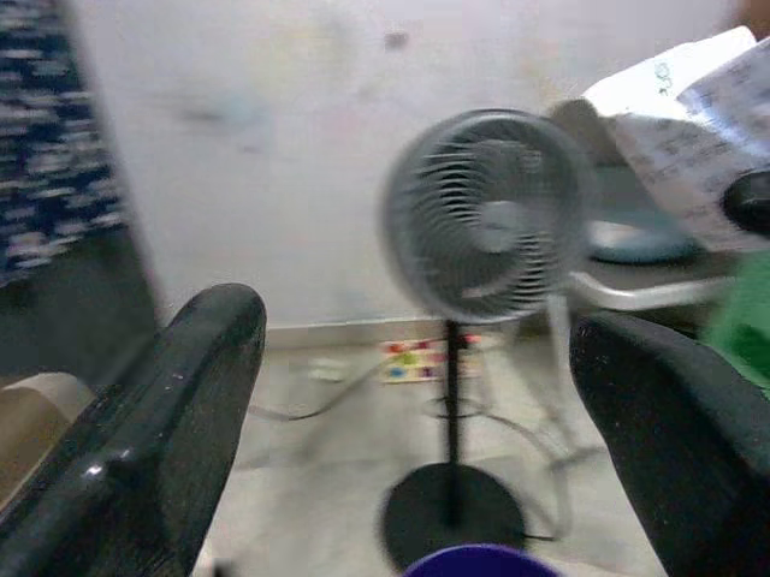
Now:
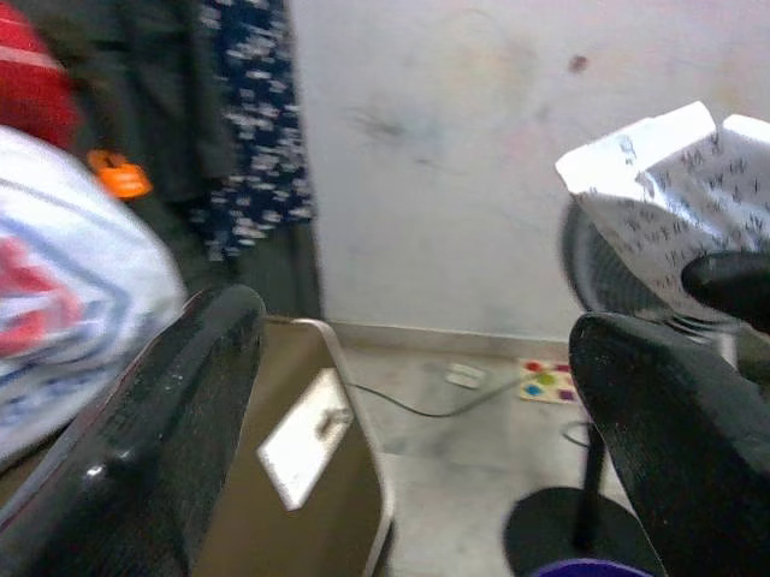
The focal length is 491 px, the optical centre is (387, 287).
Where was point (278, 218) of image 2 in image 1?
[79, 228]
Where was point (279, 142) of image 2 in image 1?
[64, 137]
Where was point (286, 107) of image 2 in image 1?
[68, 94]
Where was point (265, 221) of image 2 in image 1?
[61, 234]
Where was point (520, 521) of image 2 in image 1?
[395, 508]
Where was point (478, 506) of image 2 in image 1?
[352, 504]
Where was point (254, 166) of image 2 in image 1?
[30, 169]
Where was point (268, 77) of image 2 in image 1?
[38, 57]
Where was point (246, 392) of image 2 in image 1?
on the gripper
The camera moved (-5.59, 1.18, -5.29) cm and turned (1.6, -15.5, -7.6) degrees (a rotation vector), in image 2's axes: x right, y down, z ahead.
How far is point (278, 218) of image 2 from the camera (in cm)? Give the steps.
Same point in image 1: (79, 228)
Lens distortion: small
With the camera's turn undone = (79, 228) rotated by (-1.6, 15.5, 7.6) degrees = (249, 221)
Parallax in x = 249 - 278 = -29 px
Pixels from centre = 249 - 387 = -138 px
Depth = (focal length × move right - pixels from centre × move ahead) / parallax = (491 × (-5.59) - (-138) × (-5.29)) / (-29) = (-2744.69 - 730.02) / (-29) = -3474.71 / (-29) = 119.8 cm
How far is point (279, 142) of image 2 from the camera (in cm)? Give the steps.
Same point in image 1: (64, 137)
Lens distortion: small
With the camera's turn undone = (64, 137) rotated by (-1.6, 15.5, 7.6) degrees = (248, 141)
Parallax in x = 248 - 279 = -31 px
Pixels from centre = 248 - 387 = -139 px
Depth = (focal length × move right - pixels from centre × move ahead) / parallax = (491 × (-5.59) - (-139) × (-5.29)) / (-31) = (-2744.69 - 735.31) / (-31) = -3480 / (-31) = 112.3 cm
